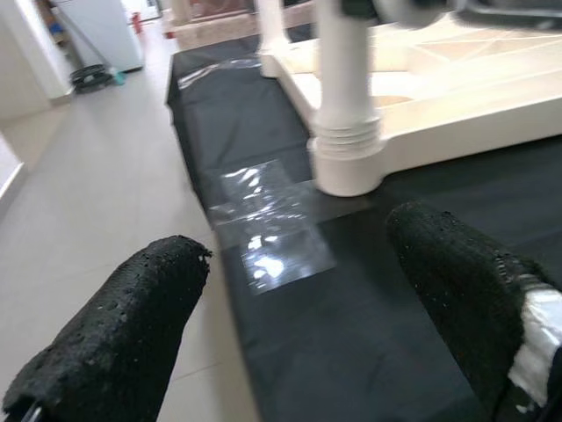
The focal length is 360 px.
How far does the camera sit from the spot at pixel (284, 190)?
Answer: 297 millimetres
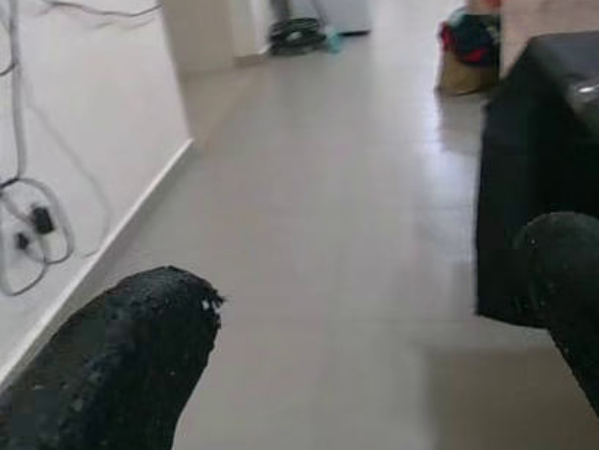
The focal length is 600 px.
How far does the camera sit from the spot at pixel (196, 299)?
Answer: 98 millimetres
